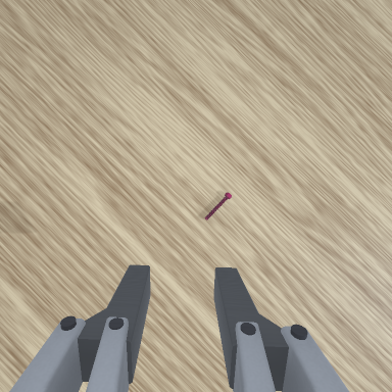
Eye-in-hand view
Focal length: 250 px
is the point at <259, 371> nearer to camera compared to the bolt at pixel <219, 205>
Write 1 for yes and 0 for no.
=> 1
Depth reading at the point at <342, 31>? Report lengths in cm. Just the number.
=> 24
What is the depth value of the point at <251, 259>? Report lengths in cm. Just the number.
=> 20
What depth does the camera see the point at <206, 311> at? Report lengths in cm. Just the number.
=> 18
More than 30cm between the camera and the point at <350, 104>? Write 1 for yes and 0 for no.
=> 0
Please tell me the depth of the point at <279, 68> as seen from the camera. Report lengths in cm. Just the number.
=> 22
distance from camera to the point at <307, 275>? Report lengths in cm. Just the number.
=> 20
